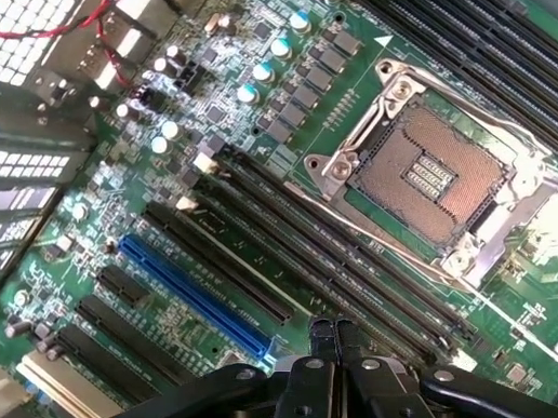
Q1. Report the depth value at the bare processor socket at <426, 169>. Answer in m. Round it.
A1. I'd estimate 0.20 m.

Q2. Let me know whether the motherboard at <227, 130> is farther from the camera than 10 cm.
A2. Yes

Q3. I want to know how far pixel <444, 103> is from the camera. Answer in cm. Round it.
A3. Its depth is about 19 cm.

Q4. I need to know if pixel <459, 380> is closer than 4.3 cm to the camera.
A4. No

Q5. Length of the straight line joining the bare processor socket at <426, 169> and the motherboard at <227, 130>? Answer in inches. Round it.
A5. Straight line: 4 in.

